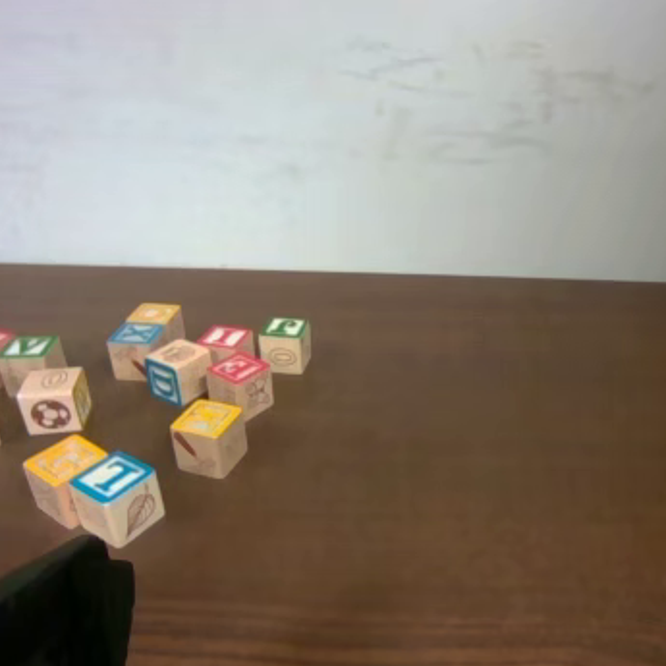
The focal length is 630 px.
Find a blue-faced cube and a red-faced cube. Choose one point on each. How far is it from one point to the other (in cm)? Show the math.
Blue-faced cube: at (116, 499), depth ≈ 29.8 cm
Red-faced cube: at (242, 385), depth ≈ 39.3 cm
Offset in the image plane ≈ 5.9 cm
Depth offset = 39.3 - 29.8 = 9.5 cm
Total distance = √(offset in the image plane² + depth offset²) = √(5.9² + 9.5²) = 11.2 cm
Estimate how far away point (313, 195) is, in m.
0.586
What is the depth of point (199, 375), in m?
0.414
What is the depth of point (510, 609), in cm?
29.0
